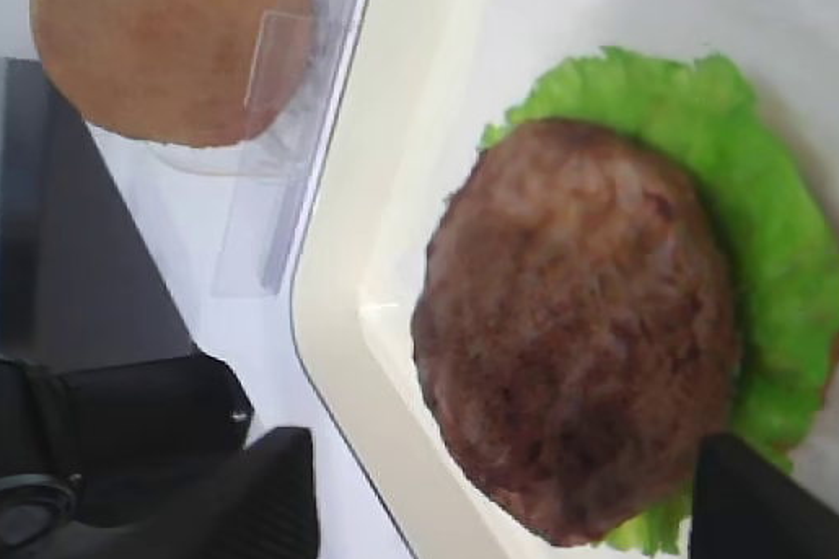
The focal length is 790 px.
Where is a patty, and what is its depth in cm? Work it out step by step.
Pixel: (574, 331)
Edges: (498, 146), (648, 505)
Size in pixels = sqrt((648 - 498)^2 + (505 - 146)^2) = 389 px
Real size ≈ 8.5 cm
Distance from the camera = focal length * real size / size in pixels = 790 * 8.5 / 389 = 17.3 cm
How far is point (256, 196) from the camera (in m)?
0.380
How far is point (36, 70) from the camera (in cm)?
73.5
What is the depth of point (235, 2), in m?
0.292
